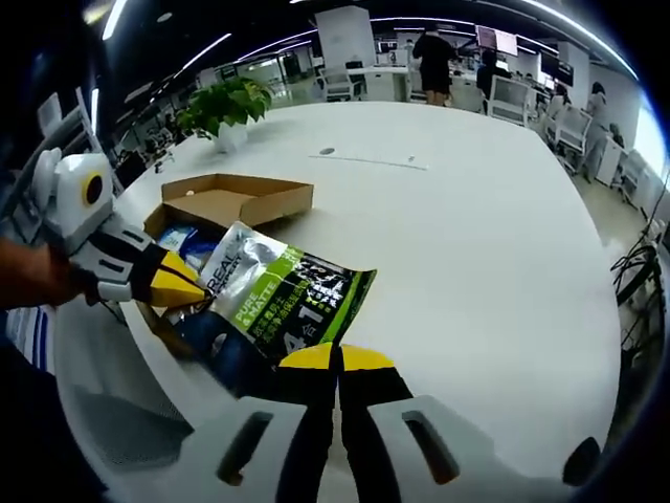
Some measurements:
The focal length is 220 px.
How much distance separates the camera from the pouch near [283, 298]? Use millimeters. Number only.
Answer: 148
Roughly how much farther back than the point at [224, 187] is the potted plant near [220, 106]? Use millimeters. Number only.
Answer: 97
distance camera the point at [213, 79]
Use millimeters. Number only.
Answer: 4360
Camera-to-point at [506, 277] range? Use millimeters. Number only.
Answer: 222
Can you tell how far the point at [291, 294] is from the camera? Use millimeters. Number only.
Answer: 149
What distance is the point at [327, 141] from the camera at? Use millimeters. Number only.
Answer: 571
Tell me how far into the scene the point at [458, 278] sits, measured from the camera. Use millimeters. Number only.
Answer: 239
